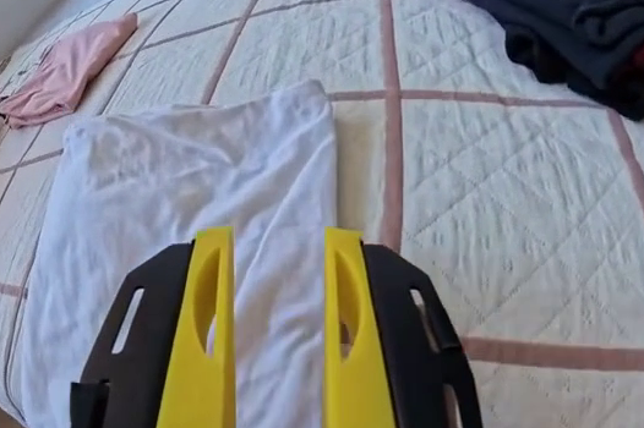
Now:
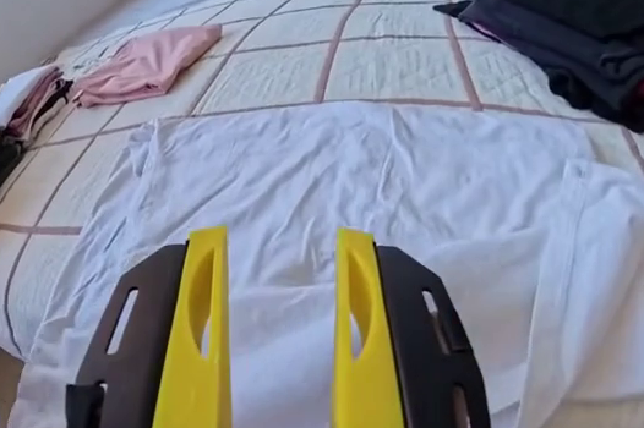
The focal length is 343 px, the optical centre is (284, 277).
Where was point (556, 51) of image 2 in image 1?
[516, 4]
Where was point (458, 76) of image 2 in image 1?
[378, 51]
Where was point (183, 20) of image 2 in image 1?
[112, 7]
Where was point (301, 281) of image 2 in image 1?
hidden
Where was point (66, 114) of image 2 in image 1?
[2, 136]
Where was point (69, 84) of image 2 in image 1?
[5, 101]
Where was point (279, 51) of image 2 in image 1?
[183, 42]
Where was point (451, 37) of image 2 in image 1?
out of view
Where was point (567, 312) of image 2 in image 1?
out of view
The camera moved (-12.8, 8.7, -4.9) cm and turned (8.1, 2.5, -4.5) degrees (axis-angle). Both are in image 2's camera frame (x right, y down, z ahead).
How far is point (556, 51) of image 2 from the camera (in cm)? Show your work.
In image 1: (516, 4)
Lens distortion: too large to triangulate
Depth ≈ 28.9 cm
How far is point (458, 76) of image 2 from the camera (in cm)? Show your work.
In image 1: (378, 51)
Lens distortion: too large to triangulate
Depth ≈ 35.9 cm
